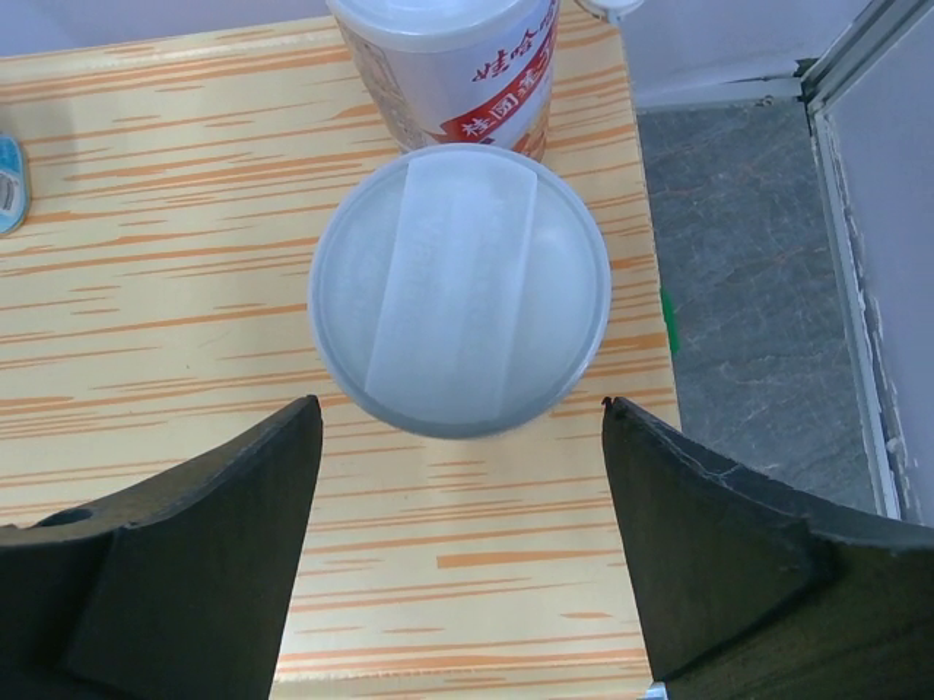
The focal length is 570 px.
Does the direction the gripper faces take it within 0.03 m of the white-lidded cylinder seen at (x=458, y=290)?
No
Along the approach direction, how far is the white-lidded cylindrical tin seen at (x=456, y=72) past the fingertips?
Roughly 0.07 m
Hey, is the hand aimed at the white-lidded cylindrical tin seen at (x=456, y=72) to within about 0.02 m?
No
